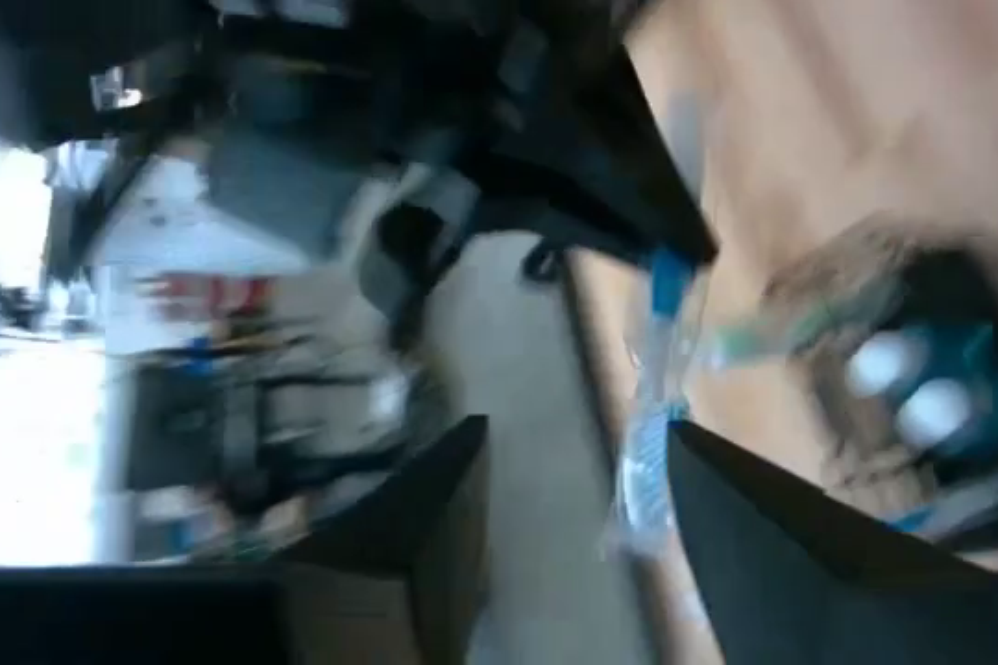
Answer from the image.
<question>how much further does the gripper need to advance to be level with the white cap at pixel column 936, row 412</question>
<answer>approximately 13.8 cm</answer>
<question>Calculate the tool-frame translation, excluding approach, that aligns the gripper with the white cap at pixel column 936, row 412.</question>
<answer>right by 17.0 cm and down by 6.5 cm</answer>
